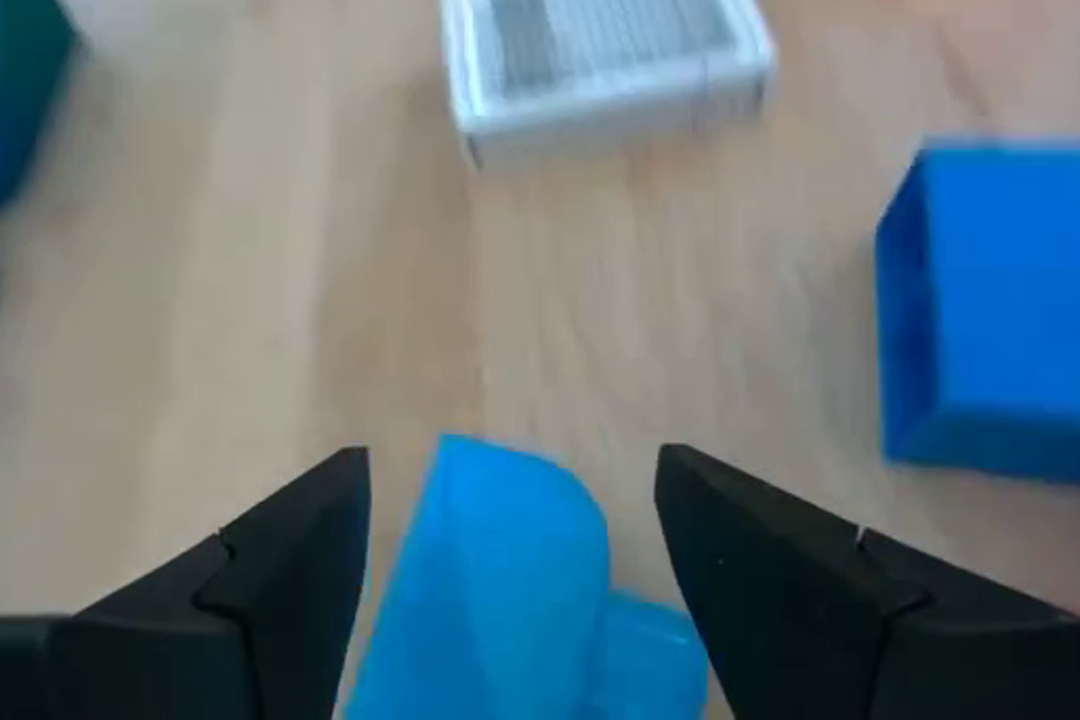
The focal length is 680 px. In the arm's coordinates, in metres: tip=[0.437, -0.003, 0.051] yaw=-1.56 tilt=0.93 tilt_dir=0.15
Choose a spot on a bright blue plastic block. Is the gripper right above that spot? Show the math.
Bright blue plastic block: pixel (992, 248)
Where the gripper would land: (518, 501)
Gap right in the picture ≈ 0.095 m
Gap up in the picture ≈ 0.044 m
Picture right, in the arm's axes = (cos(yaw), sin(yaw)) = (cos(-1.56), sin(-1.56)) = (0.011, -1.000)
Picture up, in the arm's axes = (-sin(yaw), cos(yaw)) = (1.000, 0.011)
Move = gap right · picture right + gap up · picture up = 0.095 · (0.011, -1.000) + 0.044 · (1.000, 0.011) = (0.045, -0.095) m
New position = tip + move = (0.437, -0.003) + (0.045, -0.095) = (0.482, -0.098) m
Length of the move = √(0.045² + (-0.095)²) = 0.105 m
Lined up (within 0.02 m)? 0.105 ≥ 0.02, so no
